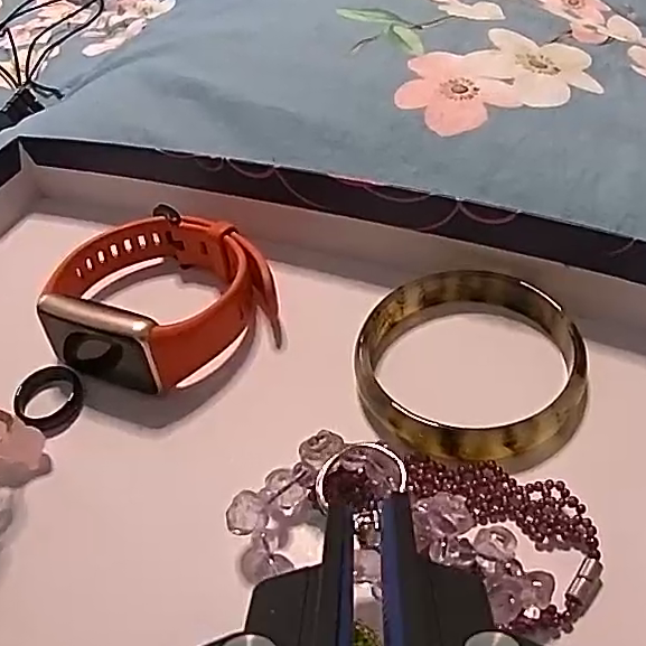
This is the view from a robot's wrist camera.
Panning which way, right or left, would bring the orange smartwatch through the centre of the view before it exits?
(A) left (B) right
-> A
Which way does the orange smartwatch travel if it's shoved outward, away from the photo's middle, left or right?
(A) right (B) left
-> B
